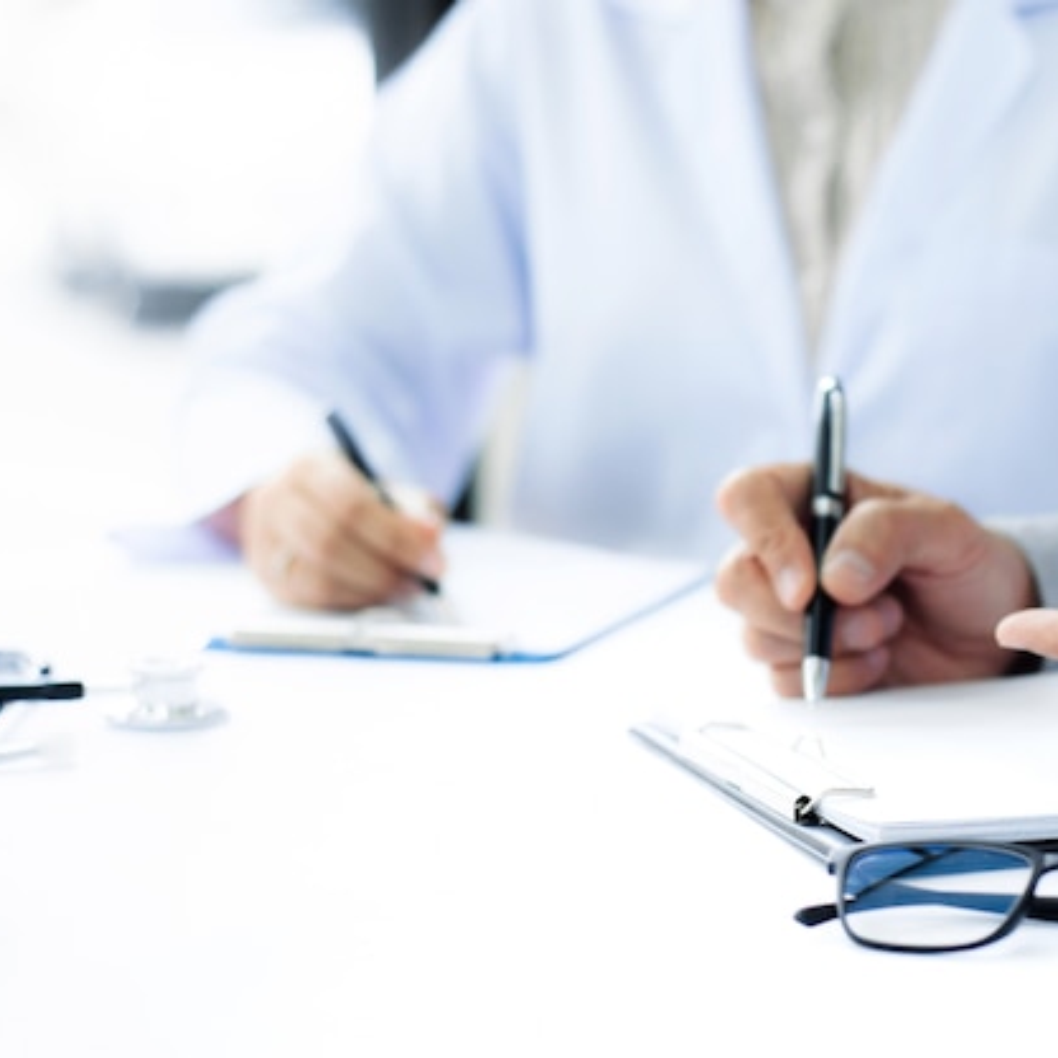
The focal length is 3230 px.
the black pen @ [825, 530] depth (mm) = 1147
